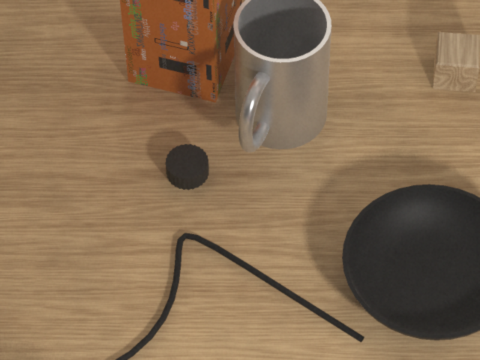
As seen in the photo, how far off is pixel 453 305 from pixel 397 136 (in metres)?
0.150

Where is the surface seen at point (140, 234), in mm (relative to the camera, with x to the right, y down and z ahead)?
(-71, 39, 1235)

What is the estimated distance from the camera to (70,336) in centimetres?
118.8

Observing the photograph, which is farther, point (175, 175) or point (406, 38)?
point (406, 38)

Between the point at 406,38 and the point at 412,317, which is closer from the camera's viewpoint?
the point at 412,317

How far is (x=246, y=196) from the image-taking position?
1252mm

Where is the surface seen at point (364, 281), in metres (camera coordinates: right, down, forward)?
(0.086, 0.070, 1.196)

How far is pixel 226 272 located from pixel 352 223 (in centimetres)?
9.6

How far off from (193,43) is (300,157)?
115 mm

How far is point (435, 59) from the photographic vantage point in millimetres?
1302

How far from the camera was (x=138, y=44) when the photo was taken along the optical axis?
1.271 m

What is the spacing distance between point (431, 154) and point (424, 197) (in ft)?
0.193

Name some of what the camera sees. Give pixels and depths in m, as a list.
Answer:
- mug [277, 85]: 1.213 m
- cap [187, 166]: 1.251 m

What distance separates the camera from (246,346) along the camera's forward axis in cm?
118.2

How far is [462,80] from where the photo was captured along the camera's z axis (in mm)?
1293

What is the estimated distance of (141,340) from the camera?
3.872 ft

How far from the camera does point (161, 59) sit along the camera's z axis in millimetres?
1277
